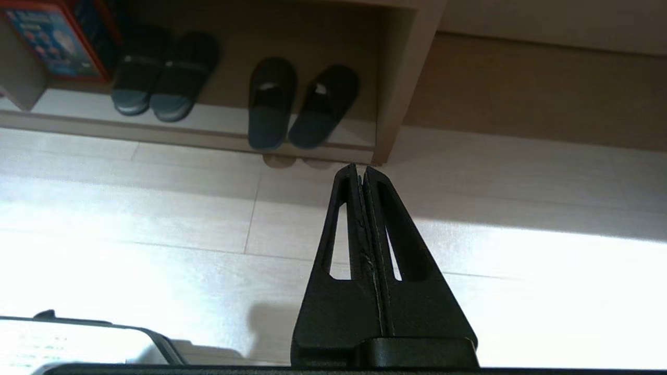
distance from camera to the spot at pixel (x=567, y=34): 1.03 metres.
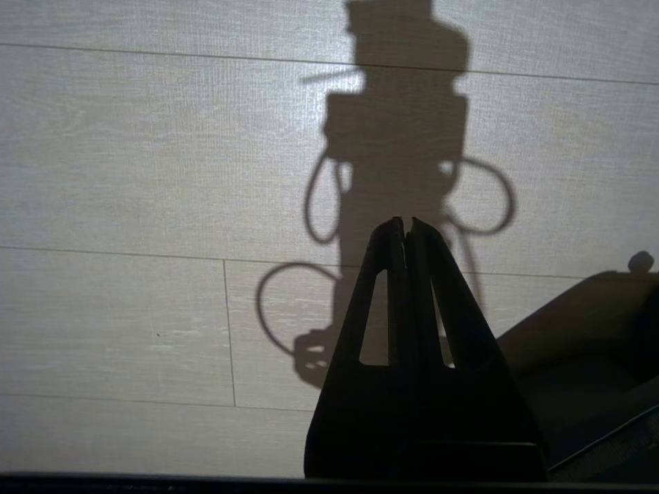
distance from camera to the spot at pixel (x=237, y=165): 0.44 metres.
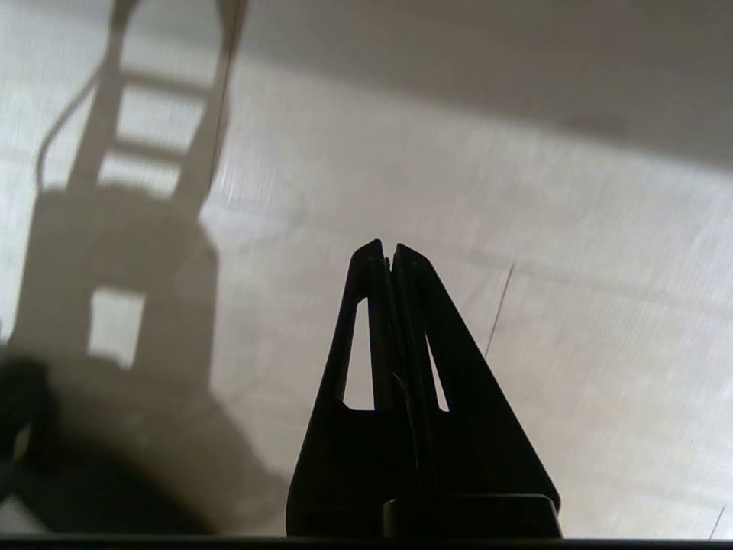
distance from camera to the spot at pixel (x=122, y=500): 0.47 metres.
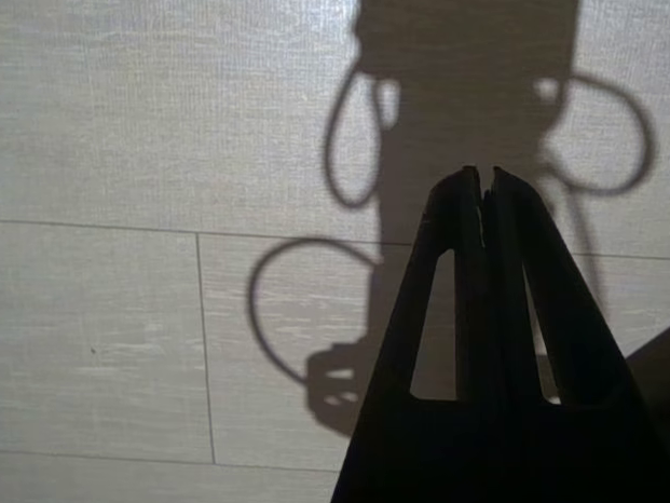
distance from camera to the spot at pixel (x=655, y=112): 0.41 metres.
